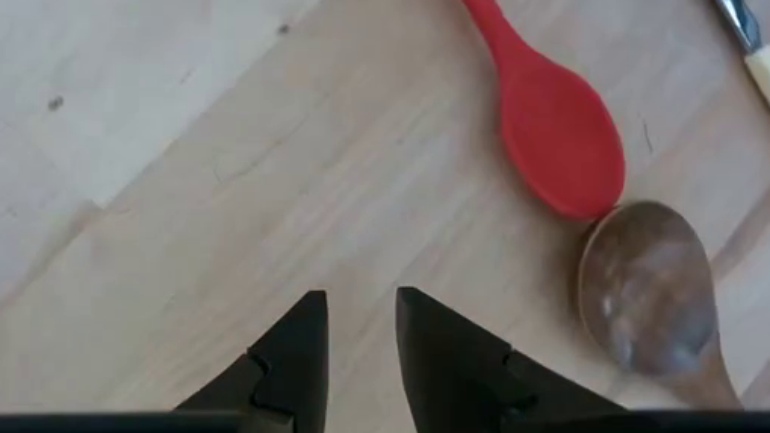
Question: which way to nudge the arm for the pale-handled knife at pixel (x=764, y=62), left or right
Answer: Right

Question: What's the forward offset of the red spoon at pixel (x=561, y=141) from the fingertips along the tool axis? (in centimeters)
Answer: About 8 centimeters

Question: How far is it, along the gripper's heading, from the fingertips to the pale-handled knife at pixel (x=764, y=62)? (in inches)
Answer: About 5 inches

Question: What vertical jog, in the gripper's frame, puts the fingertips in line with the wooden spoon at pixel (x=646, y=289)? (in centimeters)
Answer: Down: 3 centimeters

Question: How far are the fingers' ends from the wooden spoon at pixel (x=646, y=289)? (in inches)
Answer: About 5 inches

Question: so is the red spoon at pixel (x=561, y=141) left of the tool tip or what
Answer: No

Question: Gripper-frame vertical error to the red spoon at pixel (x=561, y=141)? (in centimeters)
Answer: Up: 2 centimeters

